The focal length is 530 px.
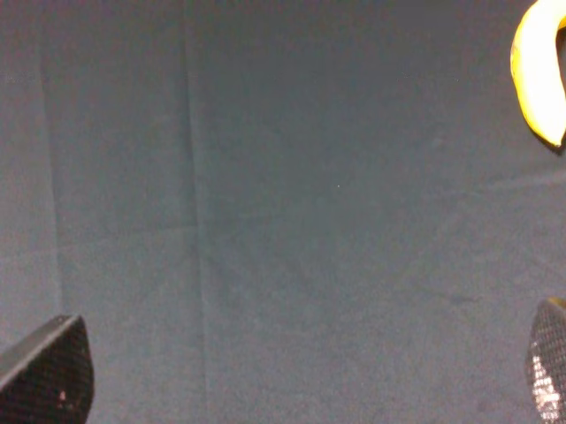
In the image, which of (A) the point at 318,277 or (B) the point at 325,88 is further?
(B) the point at 325,88

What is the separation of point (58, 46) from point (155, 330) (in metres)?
0.293

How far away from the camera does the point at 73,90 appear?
1.522 feet

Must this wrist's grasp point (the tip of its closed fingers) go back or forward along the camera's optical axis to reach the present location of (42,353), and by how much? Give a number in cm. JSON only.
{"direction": "back", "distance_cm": 2.1}

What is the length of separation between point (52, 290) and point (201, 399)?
0.425 ft

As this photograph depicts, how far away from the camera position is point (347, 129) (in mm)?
446

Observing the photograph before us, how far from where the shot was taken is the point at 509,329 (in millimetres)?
359

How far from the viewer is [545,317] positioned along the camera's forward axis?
115 millimetres

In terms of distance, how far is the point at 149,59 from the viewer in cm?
48.5

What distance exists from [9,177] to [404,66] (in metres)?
0.342

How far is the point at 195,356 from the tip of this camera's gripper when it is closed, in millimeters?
240

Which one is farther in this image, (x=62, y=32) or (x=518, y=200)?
(x=62, y=32)

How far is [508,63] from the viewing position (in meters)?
0.483

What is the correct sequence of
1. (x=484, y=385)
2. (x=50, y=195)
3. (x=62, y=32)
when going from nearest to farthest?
(x=484, y=385) → (x=50, y=195) → (x=62, y=32)

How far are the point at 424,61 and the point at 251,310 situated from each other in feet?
0.916

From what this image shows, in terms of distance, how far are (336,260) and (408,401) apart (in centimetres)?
10.4

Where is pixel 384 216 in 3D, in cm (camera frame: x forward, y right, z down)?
(40.3, 7.2, 0.1)

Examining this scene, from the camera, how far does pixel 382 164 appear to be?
16.84 inches

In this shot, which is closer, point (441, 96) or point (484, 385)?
point (484, 385)

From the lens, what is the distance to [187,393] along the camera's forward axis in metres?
0.335

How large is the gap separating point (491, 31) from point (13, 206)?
1.437ft

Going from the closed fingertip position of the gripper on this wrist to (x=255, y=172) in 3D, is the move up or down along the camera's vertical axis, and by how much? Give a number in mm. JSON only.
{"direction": "up", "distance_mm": 64}

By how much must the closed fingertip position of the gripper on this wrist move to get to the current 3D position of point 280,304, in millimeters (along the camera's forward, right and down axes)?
(242, -8, 31)

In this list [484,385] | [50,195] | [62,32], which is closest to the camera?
[484,385]

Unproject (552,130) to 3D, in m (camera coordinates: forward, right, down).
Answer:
(0.424, 0.207, -0.067)

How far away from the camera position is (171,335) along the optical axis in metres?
0.354

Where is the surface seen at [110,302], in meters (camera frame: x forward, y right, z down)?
(0.366, -0.121, 0.059)
